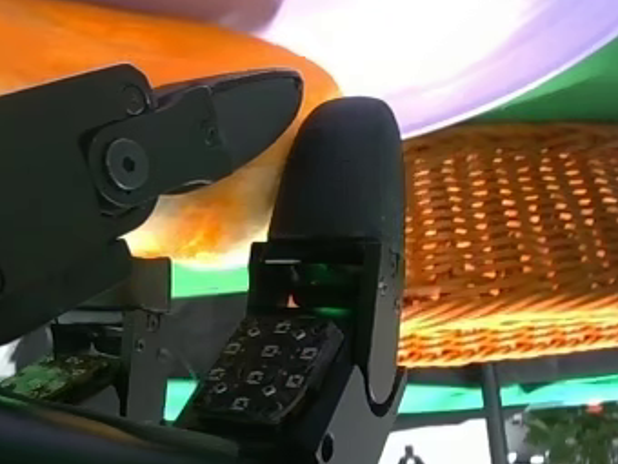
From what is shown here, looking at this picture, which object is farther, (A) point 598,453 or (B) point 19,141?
(A) point 598,453

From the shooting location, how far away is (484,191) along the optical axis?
286 millimetres

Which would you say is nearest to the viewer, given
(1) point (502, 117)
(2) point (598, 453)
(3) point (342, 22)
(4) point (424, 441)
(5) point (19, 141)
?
(5) point (19, 141)

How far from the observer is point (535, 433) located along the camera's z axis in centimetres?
412.1

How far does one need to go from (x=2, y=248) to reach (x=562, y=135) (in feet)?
0.86

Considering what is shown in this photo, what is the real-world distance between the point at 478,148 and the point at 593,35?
110 millimetres

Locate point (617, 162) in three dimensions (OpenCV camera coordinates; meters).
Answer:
(0.130, -0.029, 0.304)

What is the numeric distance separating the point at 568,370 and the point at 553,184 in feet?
2.51

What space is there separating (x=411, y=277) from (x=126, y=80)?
161mm

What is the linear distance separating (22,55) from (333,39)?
10.1 cm

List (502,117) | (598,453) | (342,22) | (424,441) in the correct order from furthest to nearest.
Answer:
(598,453) > (424,441) > (502,117) > (342,22)

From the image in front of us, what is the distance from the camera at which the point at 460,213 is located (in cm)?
27.7

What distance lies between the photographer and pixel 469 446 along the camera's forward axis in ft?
6.71

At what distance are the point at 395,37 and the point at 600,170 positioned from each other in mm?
135

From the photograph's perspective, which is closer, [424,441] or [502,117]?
[502,117]

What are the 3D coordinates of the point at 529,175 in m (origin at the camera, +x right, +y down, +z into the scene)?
(0.090, -0.023, 0.295)

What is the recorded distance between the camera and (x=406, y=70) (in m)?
0.23

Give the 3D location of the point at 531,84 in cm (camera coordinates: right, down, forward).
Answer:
(6.4, -4.2, 20.8)

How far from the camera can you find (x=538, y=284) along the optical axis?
0.847 ft

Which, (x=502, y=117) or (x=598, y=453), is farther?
(x=598, y=453)

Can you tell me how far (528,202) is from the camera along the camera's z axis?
285mm

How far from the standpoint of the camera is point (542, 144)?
30.5cm

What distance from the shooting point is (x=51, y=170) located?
102mm
